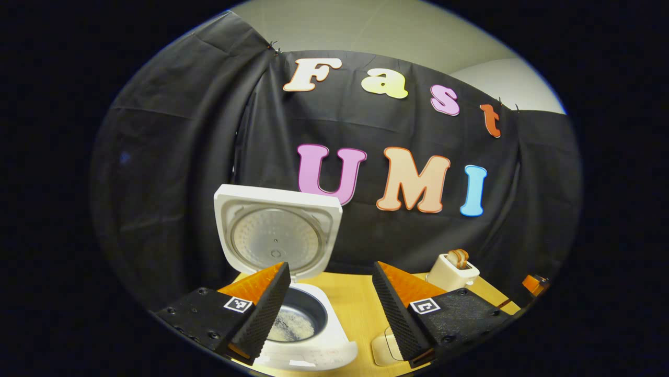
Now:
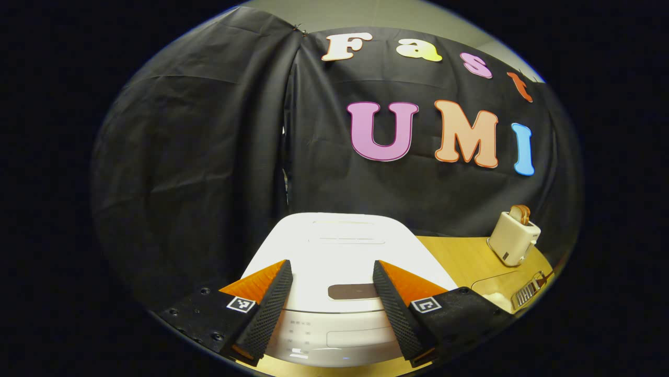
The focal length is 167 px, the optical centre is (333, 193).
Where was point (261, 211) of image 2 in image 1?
[211, 249]
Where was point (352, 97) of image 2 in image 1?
[303, 137]
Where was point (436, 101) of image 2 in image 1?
[386, 149]
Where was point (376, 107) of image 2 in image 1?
[325, 151]
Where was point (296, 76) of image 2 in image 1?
[252, 108]
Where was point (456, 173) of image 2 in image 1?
[396, 218]
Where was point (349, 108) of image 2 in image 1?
[299, 149]
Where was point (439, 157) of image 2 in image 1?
[380, 206]
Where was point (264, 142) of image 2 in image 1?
[214, 181]
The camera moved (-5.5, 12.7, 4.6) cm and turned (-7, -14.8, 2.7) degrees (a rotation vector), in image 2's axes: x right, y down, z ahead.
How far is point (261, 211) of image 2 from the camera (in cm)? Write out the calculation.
Match in image 1: (211, 249)
Lens distortion: too large to triangulate
Depth by eye ~ 64.6 cm
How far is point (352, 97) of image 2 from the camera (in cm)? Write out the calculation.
Match in image 1: (303, 137)
Lens distortion: too large to triangulate
Depth by eye ~ 64.5 cm
